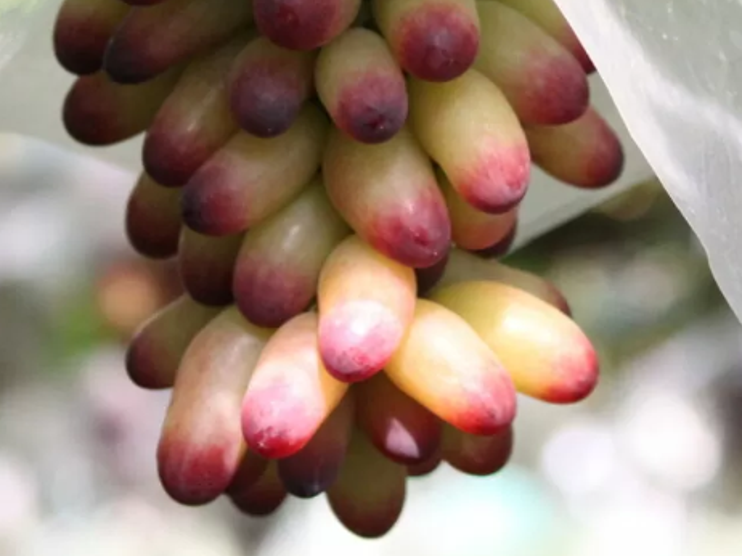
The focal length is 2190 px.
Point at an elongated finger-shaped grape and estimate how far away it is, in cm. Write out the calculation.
Position in the image: (209, 410)
Opposite edges: (185, 503), (235, 309)
Span in the image = sqrt((235 - 185)^2 + (503 - 309)^2) = 200 px
Real span: about 4.7 cm
Distance from the camera = focal length * real span / span in the image = 2190 * 4.7 / 200 = 51.5 cm
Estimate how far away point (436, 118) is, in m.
0.530
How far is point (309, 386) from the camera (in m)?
0.498
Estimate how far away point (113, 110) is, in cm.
57.0
